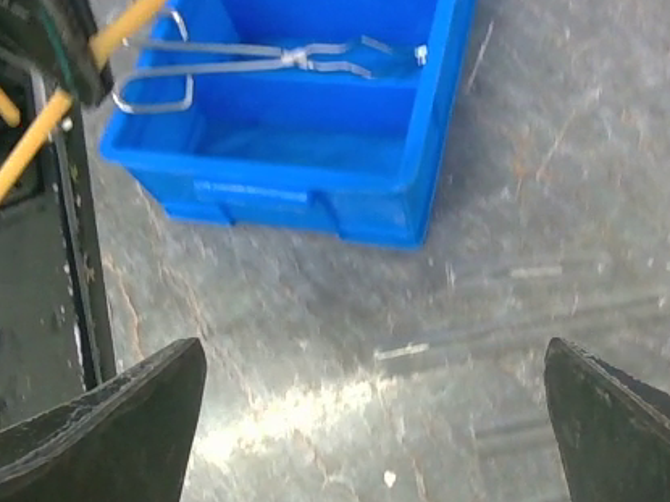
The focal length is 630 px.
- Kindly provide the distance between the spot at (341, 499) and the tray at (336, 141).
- My estimate is 243 millimeters.
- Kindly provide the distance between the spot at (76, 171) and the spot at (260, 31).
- My estimate is 181 millimeters.
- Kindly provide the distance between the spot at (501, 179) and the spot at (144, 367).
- My estimate is 336 millimeters.
